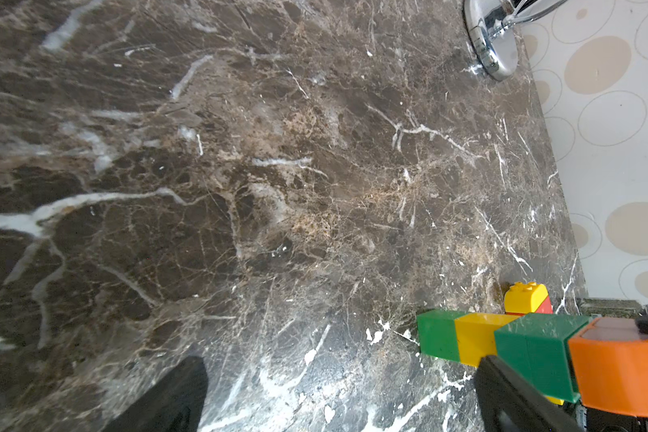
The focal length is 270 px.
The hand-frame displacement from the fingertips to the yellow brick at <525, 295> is 233 mm to the right, 147 mm down and 200 mm forward.
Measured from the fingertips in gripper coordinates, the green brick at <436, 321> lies 84 mm to the right, 93 mm down and 109 mm forward.
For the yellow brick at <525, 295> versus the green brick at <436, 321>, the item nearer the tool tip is the green brick.
